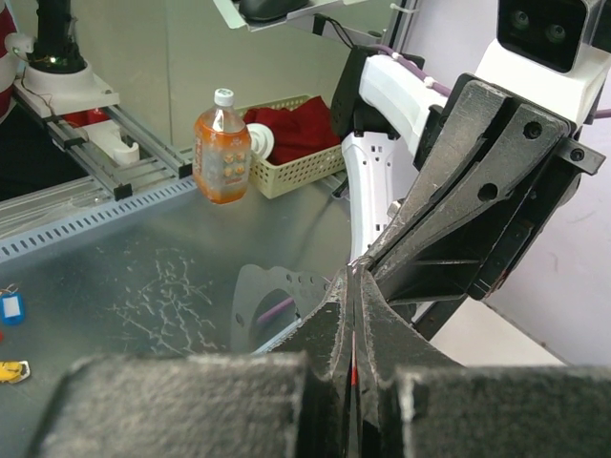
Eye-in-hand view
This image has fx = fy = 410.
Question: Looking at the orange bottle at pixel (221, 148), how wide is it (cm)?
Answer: 9.2 centimetres

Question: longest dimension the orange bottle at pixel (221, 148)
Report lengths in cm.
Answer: 19.9 centimetres

